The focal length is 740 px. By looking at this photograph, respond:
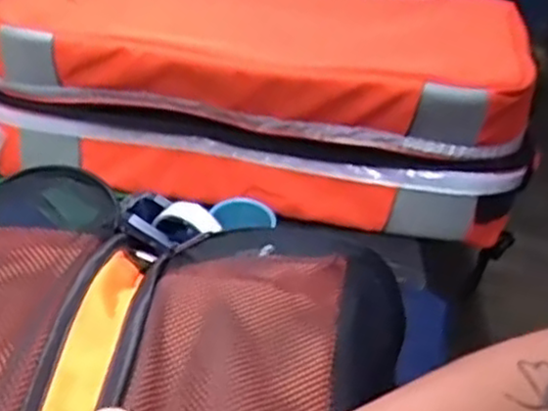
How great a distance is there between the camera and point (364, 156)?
913 millimetres

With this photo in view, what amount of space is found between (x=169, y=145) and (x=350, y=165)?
22.8cm

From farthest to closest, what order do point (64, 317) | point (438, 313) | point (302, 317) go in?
point (438, 313) → point (302, 317) → point (64, 317)

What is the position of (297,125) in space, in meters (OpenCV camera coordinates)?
(0.029, -0.097, 0.906)

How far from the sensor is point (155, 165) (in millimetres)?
960

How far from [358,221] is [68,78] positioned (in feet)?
1.364

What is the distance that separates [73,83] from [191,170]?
19.1 cm

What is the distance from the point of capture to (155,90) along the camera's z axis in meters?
0.903

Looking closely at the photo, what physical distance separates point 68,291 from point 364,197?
0.624m

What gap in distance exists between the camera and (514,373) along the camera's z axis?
1.060 ft

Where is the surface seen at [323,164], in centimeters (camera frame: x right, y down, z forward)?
(6.1, -5.0, 92.5)

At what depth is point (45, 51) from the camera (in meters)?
0.886

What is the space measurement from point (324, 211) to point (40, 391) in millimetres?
644

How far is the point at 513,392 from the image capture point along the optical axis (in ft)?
1.028

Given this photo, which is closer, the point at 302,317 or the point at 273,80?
the point at 302,317

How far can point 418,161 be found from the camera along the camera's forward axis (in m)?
0.910

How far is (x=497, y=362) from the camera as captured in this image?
33.5 cm

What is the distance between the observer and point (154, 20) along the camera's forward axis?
1.029m

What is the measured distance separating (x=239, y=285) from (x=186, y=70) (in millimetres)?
513

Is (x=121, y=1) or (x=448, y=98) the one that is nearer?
(x=448, y=98)

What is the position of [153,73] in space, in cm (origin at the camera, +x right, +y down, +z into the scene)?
(-14.5, -15.8, 87.9)

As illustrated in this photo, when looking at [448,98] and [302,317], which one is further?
[448,98]

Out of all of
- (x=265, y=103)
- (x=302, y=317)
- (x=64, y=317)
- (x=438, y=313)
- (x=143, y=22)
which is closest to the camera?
(x=64, y=317)
